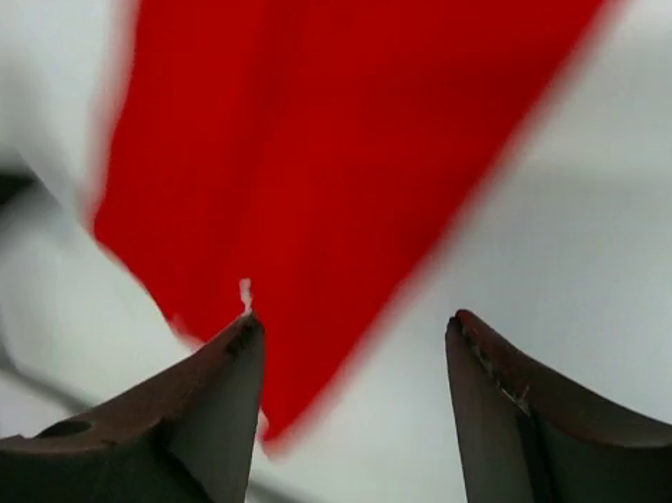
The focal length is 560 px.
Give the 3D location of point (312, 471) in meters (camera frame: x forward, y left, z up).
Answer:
(0.357, 0.015, -0.140)

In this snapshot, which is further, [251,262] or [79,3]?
[79,3]

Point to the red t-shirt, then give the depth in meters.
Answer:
[326,106], 0.262 meters

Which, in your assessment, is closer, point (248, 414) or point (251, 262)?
point (248, 414)

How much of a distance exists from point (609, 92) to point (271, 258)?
0.192 meters

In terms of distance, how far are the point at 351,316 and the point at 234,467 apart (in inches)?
7.43

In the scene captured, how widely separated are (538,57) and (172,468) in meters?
0.188

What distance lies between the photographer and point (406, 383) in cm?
29.1

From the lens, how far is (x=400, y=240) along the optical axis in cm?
26.2

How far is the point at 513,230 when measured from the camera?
0.758ft

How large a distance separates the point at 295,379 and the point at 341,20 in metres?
0.203

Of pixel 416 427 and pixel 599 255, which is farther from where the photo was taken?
pixel 416 427

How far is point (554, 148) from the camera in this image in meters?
0.211

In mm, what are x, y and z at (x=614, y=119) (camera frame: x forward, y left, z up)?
(195, -102, 48)

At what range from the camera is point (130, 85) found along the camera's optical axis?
1.202ft

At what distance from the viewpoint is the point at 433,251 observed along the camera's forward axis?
0.846ft

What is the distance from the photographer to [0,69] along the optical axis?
475 millimetres

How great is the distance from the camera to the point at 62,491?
5.0 cm
